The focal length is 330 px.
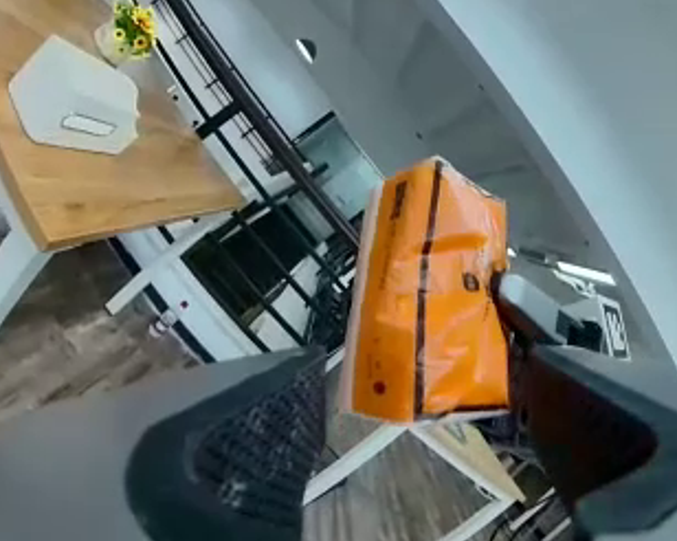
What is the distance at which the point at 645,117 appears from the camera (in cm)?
147.6

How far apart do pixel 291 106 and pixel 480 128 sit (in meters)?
3.910

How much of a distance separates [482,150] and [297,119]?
3.818 m

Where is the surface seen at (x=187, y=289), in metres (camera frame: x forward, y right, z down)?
(1.781, -0.785, 0.114)

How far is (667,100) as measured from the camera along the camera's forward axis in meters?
1.381

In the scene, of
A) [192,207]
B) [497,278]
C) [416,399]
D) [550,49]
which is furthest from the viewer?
[550,49]

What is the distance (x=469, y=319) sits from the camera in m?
0.180

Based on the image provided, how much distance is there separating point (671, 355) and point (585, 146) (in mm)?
1926

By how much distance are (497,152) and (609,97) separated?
3.345 m

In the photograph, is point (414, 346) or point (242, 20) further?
point (242, 20)

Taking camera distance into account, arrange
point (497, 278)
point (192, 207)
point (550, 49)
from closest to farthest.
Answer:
point (497, 278), point (192, 207), point (550, 49)

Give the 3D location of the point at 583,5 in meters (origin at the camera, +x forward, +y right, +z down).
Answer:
(1.310, 1.537, -1.706)

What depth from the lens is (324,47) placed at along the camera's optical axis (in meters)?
6.018

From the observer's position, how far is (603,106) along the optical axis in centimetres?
148.6

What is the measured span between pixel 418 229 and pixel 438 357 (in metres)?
0.071

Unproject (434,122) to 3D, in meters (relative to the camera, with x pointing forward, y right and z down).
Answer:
(5.688, 1.749, -2.817)

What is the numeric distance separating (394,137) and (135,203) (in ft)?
22.614

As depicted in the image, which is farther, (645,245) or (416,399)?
(645,245)

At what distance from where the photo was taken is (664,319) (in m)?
1.792

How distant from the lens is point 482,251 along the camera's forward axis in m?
0.191

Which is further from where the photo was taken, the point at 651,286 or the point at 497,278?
the point at 651,286

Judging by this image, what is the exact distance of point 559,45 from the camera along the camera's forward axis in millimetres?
1394

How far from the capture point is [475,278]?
18.7 cm
